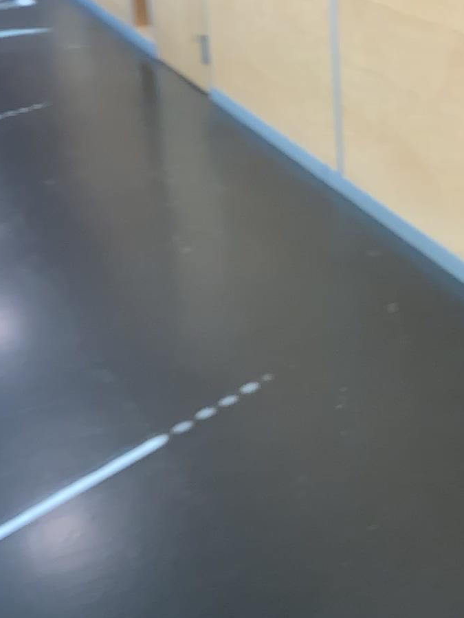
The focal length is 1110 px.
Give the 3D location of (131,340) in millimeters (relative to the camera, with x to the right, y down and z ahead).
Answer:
(-294, 91, 3347)

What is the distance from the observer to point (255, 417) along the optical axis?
2.92 meters

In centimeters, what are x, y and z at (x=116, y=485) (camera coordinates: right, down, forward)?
(-27, 41, 270)

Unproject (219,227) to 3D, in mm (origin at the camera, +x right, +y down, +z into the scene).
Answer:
(-46, -299, 4075)

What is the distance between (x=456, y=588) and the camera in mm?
2277

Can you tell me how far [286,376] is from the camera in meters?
3.09

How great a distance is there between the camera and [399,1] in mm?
3395

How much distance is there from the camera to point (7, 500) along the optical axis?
106 inches

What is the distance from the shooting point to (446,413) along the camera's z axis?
113 inches

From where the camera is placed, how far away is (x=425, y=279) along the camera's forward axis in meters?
3.59

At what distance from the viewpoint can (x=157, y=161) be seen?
4776 mm

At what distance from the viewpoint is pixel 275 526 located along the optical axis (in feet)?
8.23
